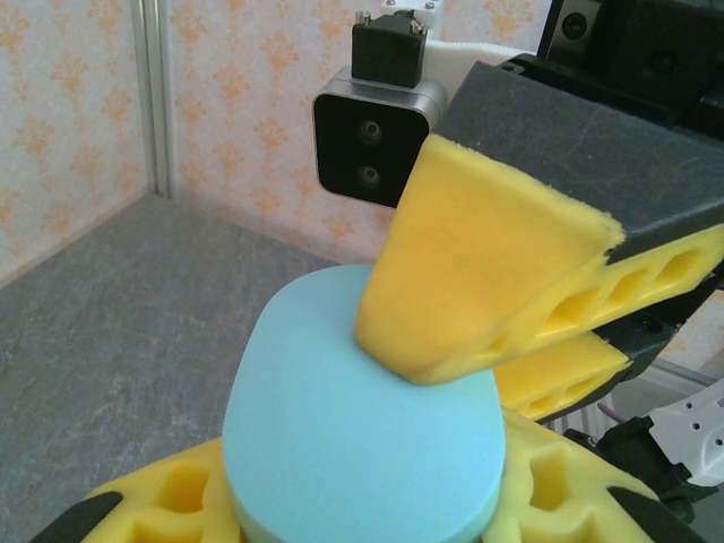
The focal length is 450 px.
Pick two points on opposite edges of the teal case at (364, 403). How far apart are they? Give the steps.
Physical span: about 3.9 cm
Edges: (229, 403), (498, 403)
Apparent span = 498 - 229 = 269 px
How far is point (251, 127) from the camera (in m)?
0.71
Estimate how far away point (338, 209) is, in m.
0.75
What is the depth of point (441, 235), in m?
0.07
